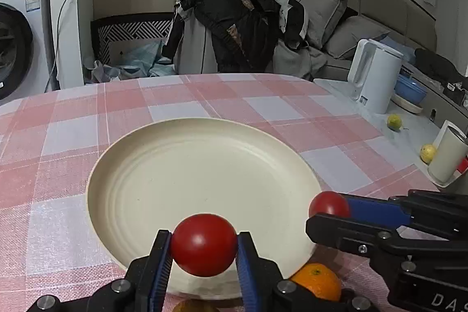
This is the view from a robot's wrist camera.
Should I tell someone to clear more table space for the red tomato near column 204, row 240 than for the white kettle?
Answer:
No
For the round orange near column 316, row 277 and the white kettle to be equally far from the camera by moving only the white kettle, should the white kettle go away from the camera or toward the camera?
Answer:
Toward the camera
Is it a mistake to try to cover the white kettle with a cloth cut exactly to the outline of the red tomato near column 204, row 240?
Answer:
Yes
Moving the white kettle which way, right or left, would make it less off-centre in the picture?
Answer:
Left
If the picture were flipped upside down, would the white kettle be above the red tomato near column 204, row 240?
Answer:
No
